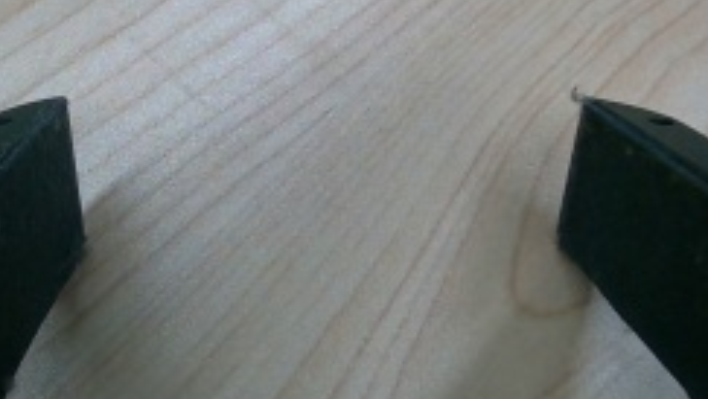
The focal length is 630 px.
Operator: depth from camera for the spot at (590, 211)
Robot: 9.4 centimeters.
Operator: Which lies at a shorter distance from the camera: the spot at (674, 342) or the spot at (648, 388)?
Robot: The spot at (674, 342).
Operator: The spot at (654, 365) or the spot at (50, 272): which one is nearer the camera?
Robot: The spot at (50, 272).
Operator: Depth of the spot at (342, 211) from the viewer?
Robot: 10.7 centimeters.
Operator: For this image, determine the depth of the spot at (193, 173).
Robot: 10.6 centimeters.
Operator: what is distance between the spot at (50, 272) and the spot at (648, 388)
Robot: 9.0 centimeters.
